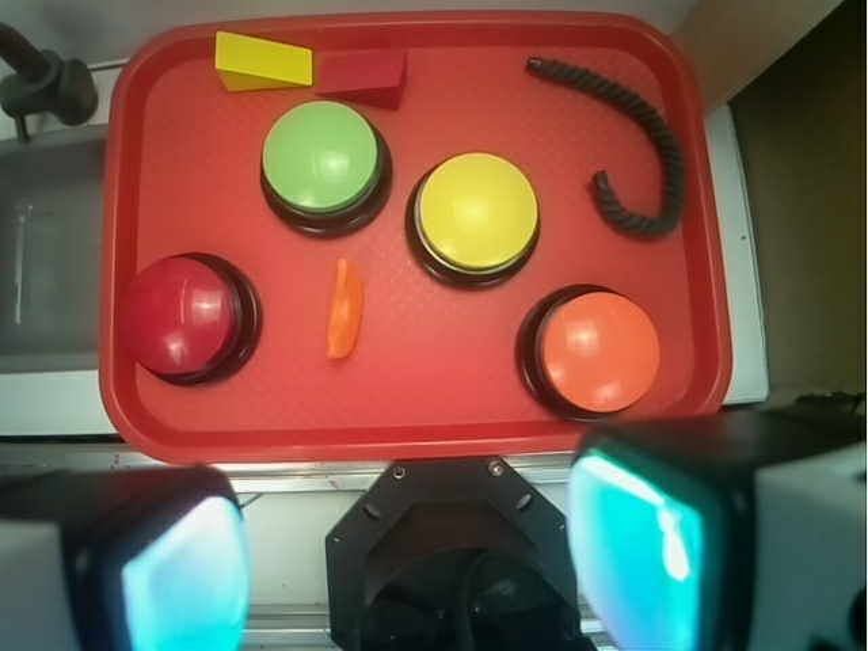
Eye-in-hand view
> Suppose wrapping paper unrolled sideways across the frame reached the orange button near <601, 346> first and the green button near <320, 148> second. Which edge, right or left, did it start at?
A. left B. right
B
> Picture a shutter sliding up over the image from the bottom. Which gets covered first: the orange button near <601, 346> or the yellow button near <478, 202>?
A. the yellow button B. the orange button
B
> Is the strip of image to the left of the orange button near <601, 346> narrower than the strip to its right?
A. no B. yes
A
